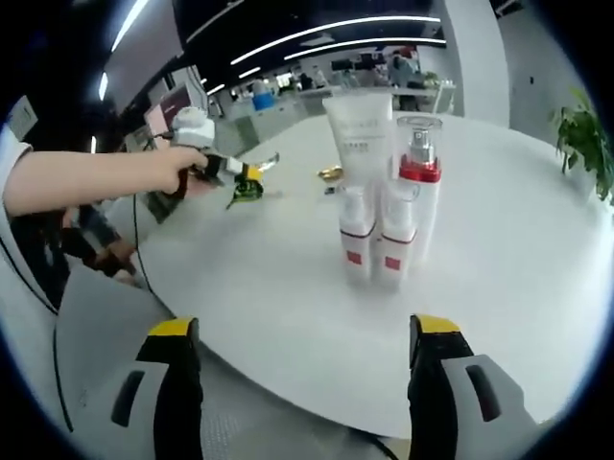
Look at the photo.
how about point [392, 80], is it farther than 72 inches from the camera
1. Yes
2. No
1
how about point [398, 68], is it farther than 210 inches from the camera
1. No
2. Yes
1
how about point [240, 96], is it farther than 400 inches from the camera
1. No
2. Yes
1
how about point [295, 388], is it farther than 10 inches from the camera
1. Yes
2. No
2
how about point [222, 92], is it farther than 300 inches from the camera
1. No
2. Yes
1
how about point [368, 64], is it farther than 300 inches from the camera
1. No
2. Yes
1
